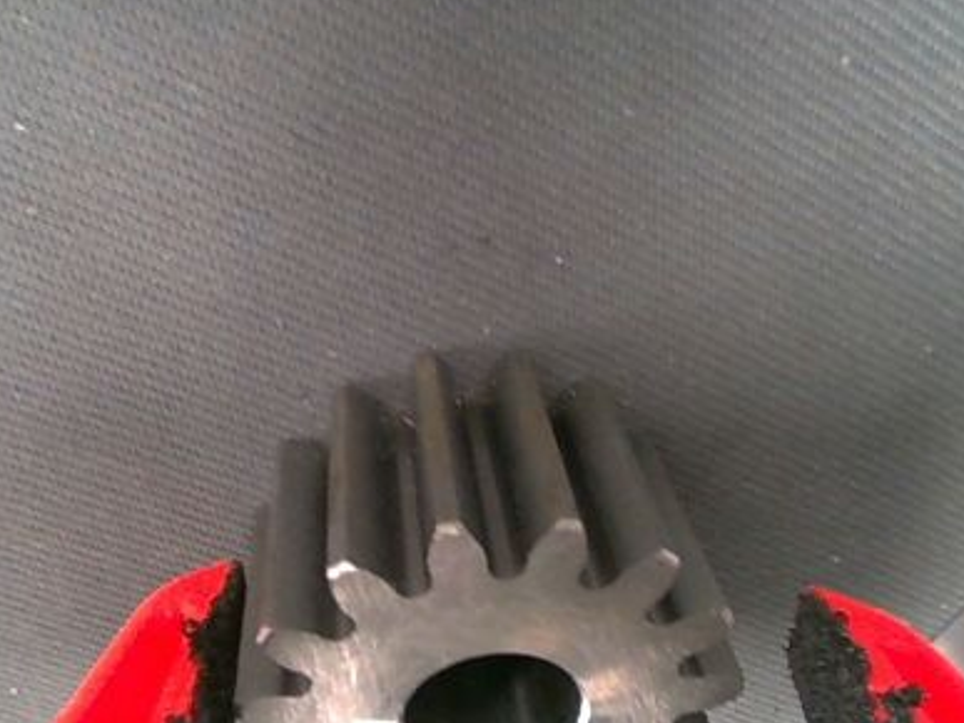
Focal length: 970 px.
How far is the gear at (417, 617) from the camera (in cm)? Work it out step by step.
True span ~ 4.1 cm
Edges: (244, 651), (704, 563)
Span in the image = sqrt((704 - 244)**2 + (651 - 563)**2) = 468 px
Depth = focal length * true span / span in the image = 970 * 4.1 / 468 = 8.5 cm
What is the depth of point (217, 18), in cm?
7.3
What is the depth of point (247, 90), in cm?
7.6
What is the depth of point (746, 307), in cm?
8.9
